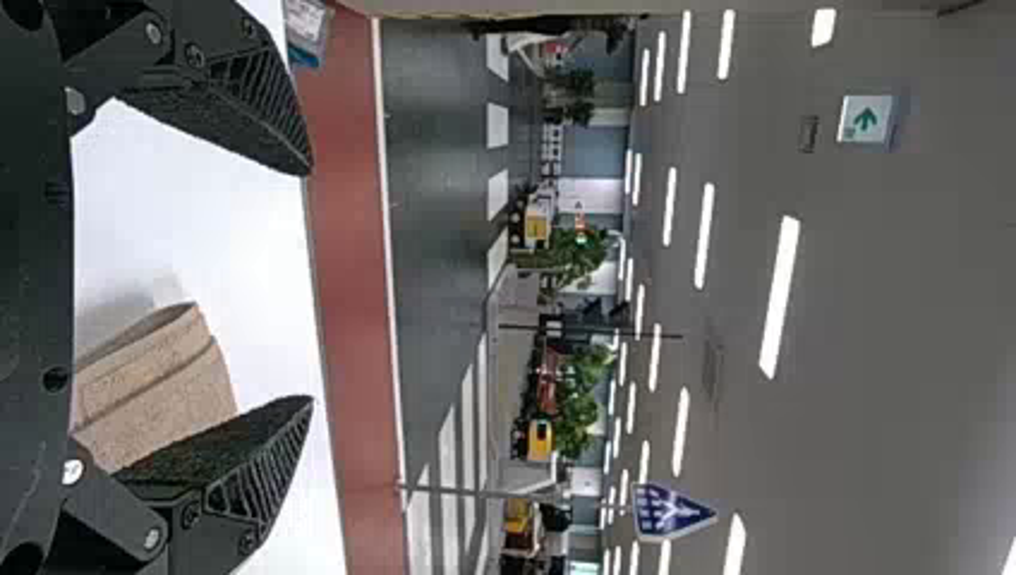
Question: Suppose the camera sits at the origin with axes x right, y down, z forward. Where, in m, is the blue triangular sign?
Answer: (0.982, 1.387, 3.096)

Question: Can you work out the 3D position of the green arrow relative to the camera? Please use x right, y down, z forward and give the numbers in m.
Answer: (1.806, -0.830, 2.592)

